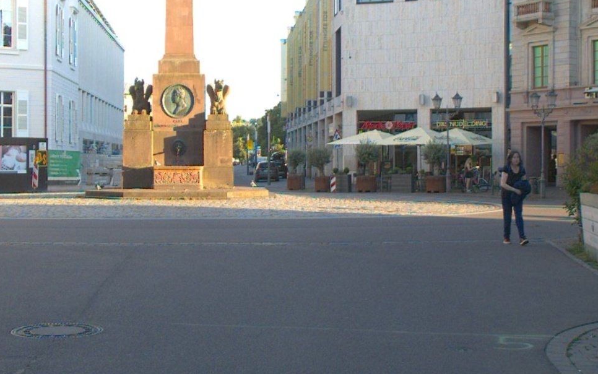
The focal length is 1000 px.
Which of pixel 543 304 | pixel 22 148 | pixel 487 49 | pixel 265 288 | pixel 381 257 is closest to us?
pixel 543 304

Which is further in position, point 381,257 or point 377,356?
point 381,257

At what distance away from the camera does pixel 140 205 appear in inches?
1067

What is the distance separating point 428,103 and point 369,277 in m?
45.9

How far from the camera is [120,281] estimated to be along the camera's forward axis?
1198 cm

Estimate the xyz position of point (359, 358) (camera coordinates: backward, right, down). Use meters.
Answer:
(-7.59, 0.45, 1.23)

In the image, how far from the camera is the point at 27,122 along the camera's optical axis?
57569mm

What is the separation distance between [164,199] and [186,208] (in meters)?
4.23

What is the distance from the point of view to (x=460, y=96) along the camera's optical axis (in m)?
57.0

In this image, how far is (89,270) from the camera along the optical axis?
42.8ft

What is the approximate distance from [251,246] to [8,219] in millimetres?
8424

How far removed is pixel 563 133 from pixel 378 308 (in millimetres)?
43807

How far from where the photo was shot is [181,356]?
755 cm

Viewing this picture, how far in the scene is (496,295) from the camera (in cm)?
1171

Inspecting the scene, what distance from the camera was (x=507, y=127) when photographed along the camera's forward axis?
184 feet

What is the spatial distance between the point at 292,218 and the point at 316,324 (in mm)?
14289

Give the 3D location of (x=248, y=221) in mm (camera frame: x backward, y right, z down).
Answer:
(-22283, -1125, 733)

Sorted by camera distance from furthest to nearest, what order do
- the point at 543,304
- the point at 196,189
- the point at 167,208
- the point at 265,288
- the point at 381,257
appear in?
the point at 196,189
the point at 167,208
the point at 381,257
the point at 265,288
the point at 543,304

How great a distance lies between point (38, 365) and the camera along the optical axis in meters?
7.01

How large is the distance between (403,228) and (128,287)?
409 inches

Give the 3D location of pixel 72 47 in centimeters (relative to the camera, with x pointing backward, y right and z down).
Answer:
(-6734, -1543, -908)

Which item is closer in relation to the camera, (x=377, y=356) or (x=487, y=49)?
(x=377, y=356)

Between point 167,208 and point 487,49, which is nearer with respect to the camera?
point 167,208
